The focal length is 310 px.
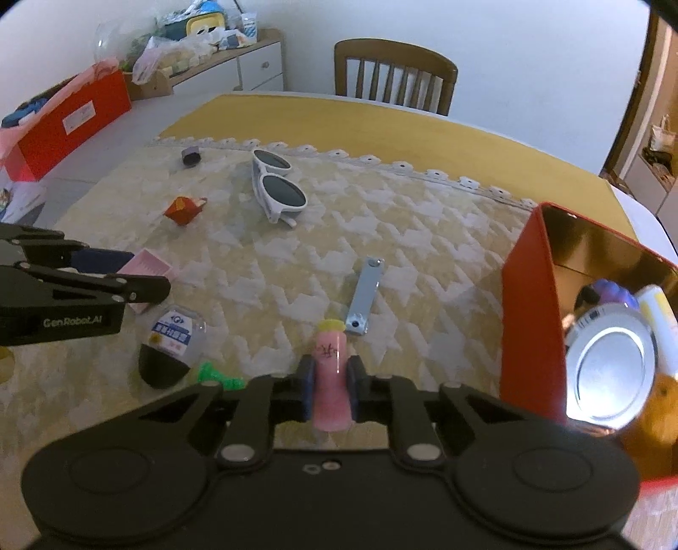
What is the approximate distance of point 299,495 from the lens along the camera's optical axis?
0.05 meters

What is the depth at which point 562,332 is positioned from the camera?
11.2cm

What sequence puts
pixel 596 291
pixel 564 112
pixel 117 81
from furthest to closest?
1. pixel 564 112
2. pixel 117 81
3. pixel 596 291

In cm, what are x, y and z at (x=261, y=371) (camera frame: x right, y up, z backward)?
(-4.0, -4.6, -17.0)

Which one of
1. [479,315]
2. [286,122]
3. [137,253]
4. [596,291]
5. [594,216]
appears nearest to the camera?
[596,291]

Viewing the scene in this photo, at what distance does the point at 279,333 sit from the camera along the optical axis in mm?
185

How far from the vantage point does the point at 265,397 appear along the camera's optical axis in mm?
82

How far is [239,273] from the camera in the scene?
8.39 inches

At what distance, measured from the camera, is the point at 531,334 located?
141 mm

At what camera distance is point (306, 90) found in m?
1.01

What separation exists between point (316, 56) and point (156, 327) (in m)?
1.12

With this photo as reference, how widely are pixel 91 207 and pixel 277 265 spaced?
0.25 metres

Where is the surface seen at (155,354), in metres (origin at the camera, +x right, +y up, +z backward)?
(-0.100, -0.037, -0.156)

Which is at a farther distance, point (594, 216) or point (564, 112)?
point (564, 112)

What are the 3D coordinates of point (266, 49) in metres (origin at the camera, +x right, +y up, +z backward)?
(-0.214, 0.784, -0.794)

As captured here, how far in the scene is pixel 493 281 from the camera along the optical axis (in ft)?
0.69

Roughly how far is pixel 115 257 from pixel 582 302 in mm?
324

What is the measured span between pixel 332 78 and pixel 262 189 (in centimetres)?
99.4

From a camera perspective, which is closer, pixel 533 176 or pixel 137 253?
pixel 137 253

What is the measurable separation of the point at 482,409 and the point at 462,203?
0.763ft

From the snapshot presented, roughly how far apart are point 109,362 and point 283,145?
0.28m

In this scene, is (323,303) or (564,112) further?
(564,112)

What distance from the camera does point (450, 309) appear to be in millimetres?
195
